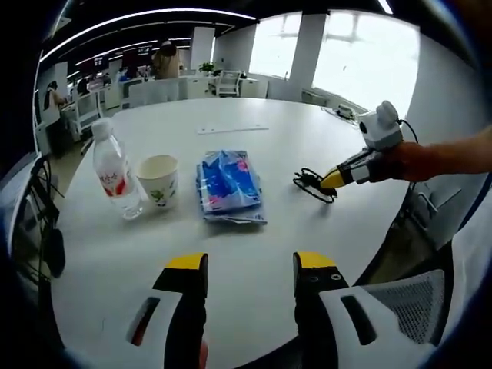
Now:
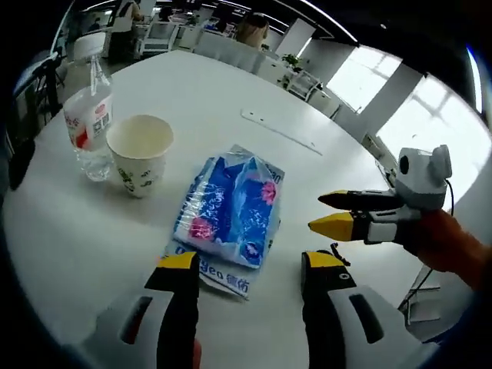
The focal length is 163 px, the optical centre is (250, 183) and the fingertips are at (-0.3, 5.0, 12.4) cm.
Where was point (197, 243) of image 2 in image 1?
[218, 207]
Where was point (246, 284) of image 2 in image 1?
[260, 216]
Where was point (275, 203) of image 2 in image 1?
[250, 169]
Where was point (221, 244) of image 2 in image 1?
[231, 201]
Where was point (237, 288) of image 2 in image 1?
[256, 219]
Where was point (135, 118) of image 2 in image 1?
[146, 160]
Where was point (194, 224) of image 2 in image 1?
[211, 199]
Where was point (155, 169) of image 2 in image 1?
[175, 180]
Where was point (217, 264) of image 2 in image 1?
[236, 214]
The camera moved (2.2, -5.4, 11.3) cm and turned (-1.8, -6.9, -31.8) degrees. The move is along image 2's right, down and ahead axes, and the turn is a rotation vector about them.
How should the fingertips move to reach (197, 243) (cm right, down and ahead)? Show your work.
Same point in image 1: (218, 207)
Lens distortion: too large to triangulate
Depth ≈ 14.3 cm
Right of the camera ≈ -5.1 cm
Down from the camera ≈ 5.7 cm
Offset = (right, down, depth) − fingertips = (-5.1, 5.7, 14.3) − (-0.3, 5.0, 12.4) = (-4.8, 0.7, 1.9) cm
If I closed now, would that point be between the fingertips? no
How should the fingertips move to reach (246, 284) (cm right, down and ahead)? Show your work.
Same point in image 1: (260, 216)
Lens distortion: too large to triangulate
Depth ≈ 15.2 cm
Right of the camera ≈ -0.4 cm
Down from the camera ≈ 11.0 cm
Offset = (right, down, depth) − fingertips = (-0.4, 11.0, 15.2) − (-0.3, 5.0, 12.4) = (-0.1, 6.0, 2.8) cm
If I closed now, would that point be between the fingertips? no
